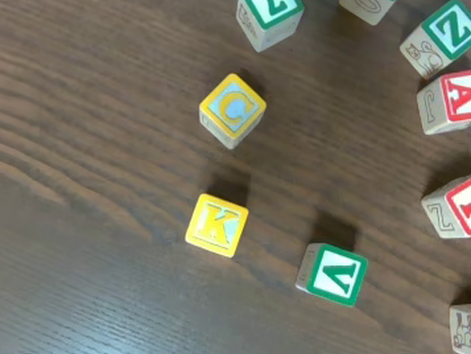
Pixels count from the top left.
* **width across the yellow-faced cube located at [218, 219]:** 2.9 centimetres.
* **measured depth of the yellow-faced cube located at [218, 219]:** 25.0 centimetres.
